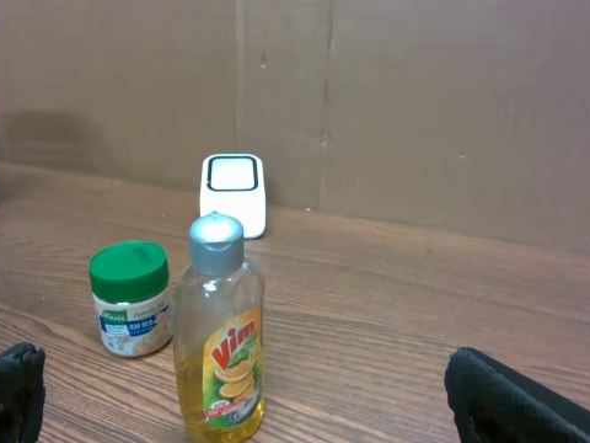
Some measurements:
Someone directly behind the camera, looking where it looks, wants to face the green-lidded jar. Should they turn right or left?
Left
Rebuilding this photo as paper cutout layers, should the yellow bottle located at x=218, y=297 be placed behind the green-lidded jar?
No
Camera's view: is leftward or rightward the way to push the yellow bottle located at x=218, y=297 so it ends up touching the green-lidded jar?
Leftward
